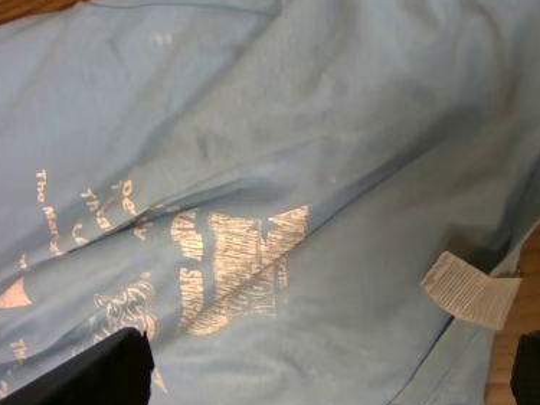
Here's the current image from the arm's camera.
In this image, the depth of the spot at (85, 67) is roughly 10.0 in.
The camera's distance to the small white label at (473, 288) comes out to 8.2 in.
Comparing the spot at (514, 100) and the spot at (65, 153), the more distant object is the spot at (65, 153).
